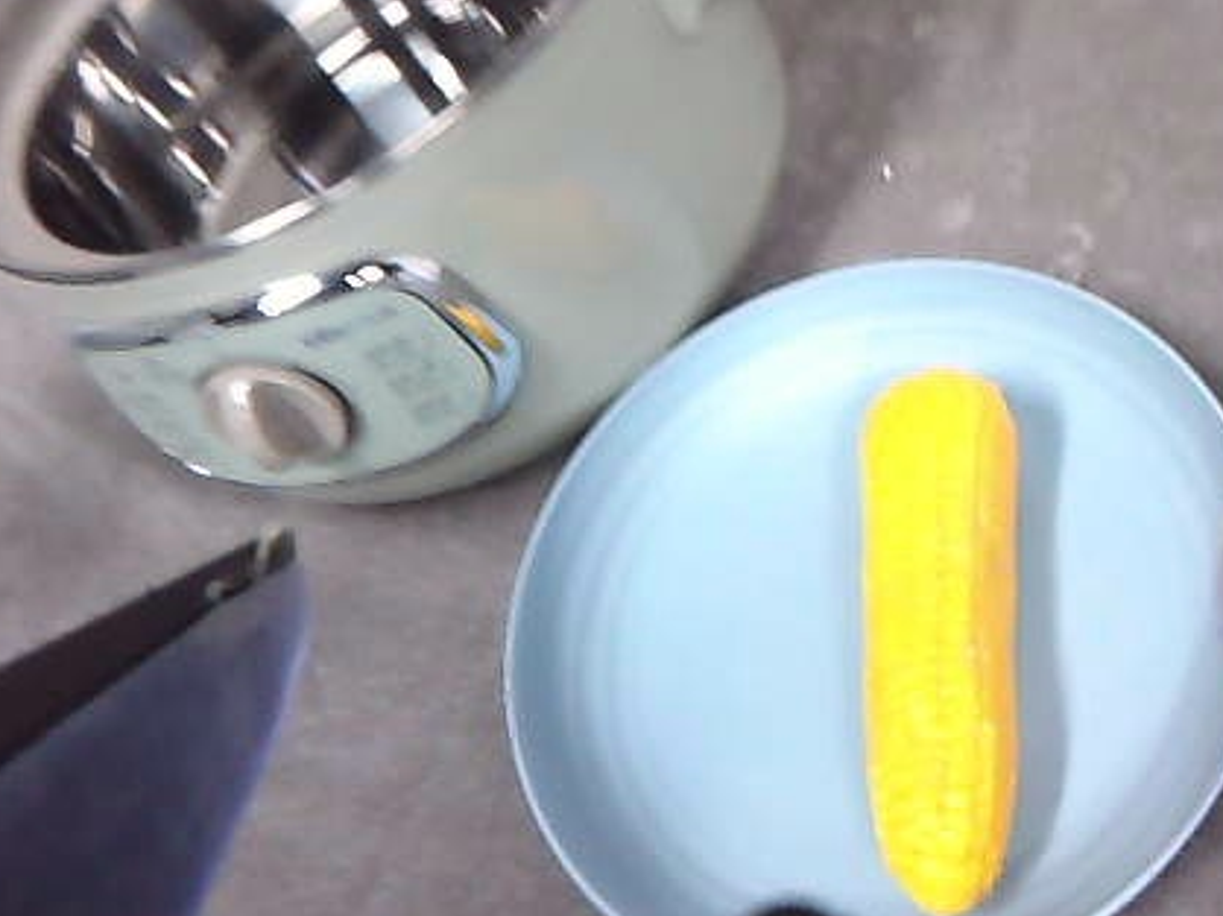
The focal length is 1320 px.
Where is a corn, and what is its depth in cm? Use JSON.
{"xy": [940, 431], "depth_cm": 33.5}
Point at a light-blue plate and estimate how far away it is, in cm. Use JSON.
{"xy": [686, 738], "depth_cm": 34.8}
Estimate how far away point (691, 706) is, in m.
0.354
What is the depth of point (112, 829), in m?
0.097
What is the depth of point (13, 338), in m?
0.570
